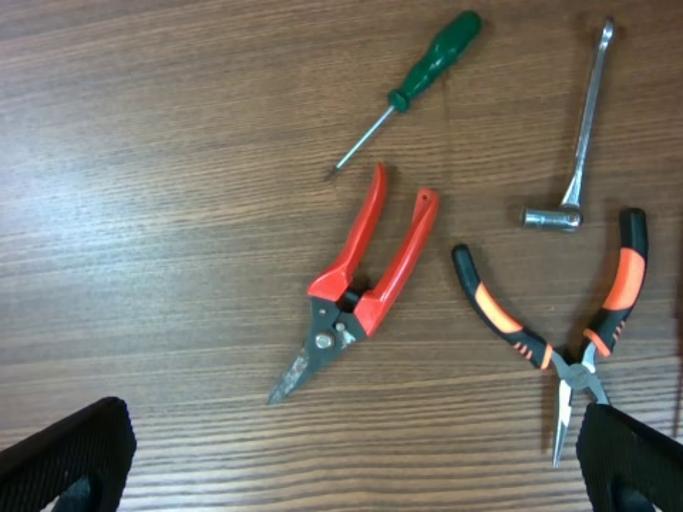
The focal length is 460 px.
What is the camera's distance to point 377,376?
0.304m

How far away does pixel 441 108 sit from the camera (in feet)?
0.967

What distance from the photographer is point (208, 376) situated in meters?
0.319

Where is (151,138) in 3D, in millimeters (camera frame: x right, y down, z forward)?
(-131, -81, 321)

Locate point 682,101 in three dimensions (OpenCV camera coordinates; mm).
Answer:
(210, -95, 276)

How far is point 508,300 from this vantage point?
0.292 m

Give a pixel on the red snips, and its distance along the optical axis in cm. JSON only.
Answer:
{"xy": [390, 288], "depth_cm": 28.4}

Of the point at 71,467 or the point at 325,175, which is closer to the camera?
the point at 71,467

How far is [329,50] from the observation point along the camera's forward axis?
30.3 centimetres

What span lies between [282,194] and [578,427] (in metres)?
0.243

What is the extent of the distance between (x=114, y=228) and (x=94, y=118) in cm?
7.8

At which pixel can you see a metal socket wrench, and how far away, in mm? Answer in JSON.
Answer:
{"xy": [584, 128], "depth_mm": 276}

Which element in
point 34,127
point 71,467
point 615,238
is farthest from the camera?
point 34,127

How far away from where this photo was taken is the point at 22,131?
1.093ft

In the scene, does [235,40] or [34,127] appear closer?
[235,40]

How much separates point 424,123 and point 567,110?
0.089 m

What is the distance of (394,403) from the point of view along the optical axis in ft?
0.994

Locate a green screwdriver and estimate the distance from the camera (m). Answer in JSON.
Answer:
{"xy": [417, 78], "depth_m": 0.284}

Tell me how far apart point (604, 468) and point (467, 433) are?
8.98 inches

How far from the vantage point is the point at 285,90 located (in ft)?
1.009
